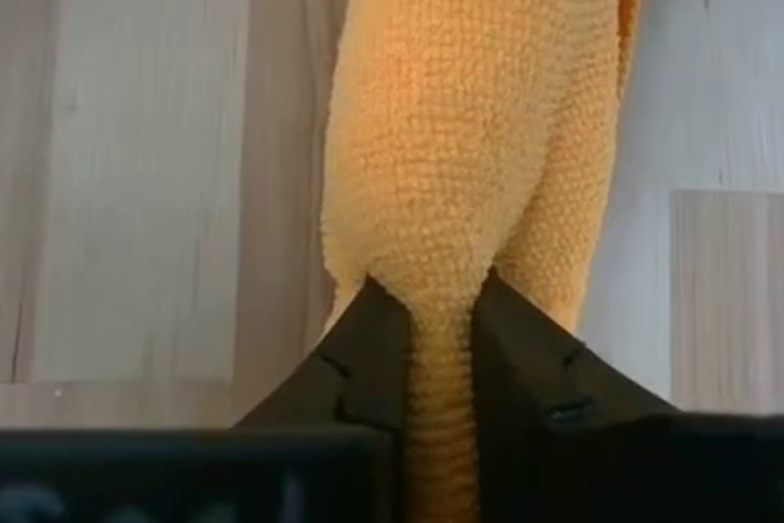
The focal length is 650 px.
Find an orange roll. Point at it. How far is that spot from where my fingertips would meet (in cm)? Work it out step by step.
Where the fingertips would meet: pixel (418, 294), depth ≈ 10.9 cm
Orange roll: pixel (484, 104), depth ≈ 9.5 cm
Forward = object depth − fingertip depth = 9.5 − 10.9 = -1.4 cm
Right of the fingertips ≈ 0.8 cm
Down from the fingertips ≈ -3.0 cm
Distance = √(forward² + right² + down²) = √((-1.4)² + 0.8² + (-3.0)²) = 3.4 cm
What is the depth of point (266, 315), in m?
0.10
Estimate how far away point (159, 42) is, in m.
0.10
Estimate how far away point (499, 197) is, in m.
0.09
